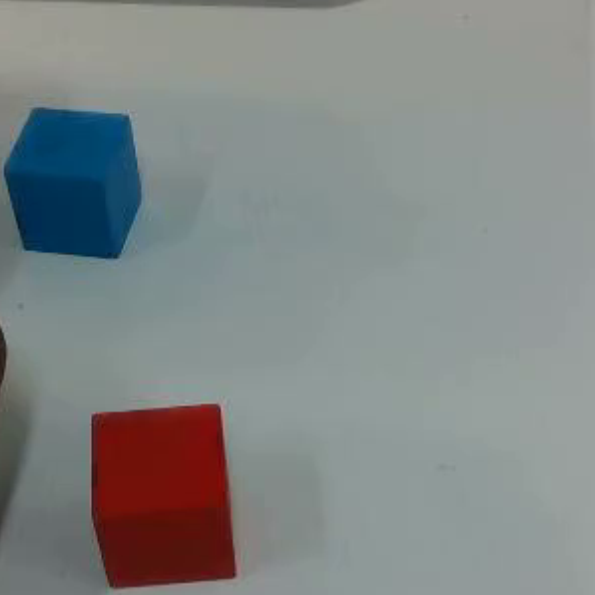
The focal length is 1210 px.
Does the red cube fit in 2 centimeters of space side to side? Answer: no
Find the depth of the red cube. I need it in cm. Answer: 43 centimeters
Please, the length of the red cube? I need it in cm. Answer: 7 centimeters
